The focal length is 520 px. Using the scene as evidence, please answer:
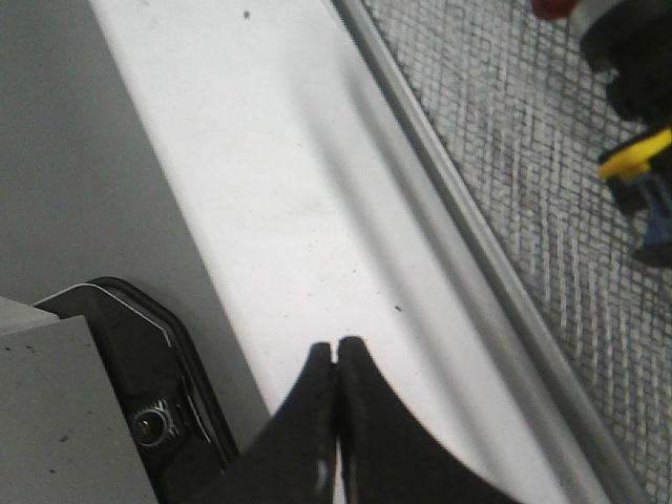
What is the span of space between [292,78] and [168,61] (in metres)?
0.055

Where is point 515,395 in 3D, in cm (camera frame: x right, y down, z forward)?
(6.8, 5.8, 19.3)

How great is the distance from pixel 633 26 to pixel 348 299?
127 mm

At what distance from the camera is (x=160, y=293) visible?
922 millimetres

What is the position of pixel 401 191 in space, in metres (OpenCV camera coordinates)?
(0.029, -0.020, 0.214)

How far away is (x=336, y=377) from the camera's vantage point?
9.4 cm

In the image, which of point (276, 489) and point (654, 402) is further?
point (654, 402)

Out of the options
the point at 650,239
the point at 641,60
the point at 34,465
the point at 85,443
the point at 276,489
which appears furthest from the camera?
the point at 85,443

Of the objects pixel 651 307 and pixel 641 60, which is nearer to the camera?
pixel 641 60

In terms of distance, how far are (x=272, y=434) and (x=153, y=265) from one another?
91.5cm

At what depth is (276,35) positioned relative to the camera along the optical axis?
233 millimetres

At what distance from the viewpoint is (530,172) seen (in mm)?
210

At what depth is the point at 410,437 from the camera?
0.245 ft

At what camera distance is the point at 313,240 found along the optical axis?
20.8cm

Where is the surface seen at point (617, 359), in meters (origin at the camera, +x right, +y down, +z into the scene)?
(0.106, 0.045, 0.194)

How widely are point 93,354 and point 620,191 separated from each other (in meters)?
0.719

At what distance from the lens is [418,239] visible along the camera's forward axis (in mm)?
207

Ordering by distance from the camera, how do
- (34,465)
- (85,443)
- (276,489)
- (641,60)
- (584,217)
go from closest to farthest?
(276,489) < (641,60) < (584,217) < (34,465) < (85,443)

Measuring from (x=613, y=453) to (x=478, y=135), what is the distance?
0.130 m

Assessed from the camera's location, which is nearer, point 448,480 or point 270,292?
point 448,480

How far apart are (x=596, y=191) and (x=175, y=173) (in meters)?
0.172

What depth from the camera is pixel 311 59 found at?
231 millimetres

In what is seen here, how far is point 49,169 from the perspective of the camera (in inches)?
38.51
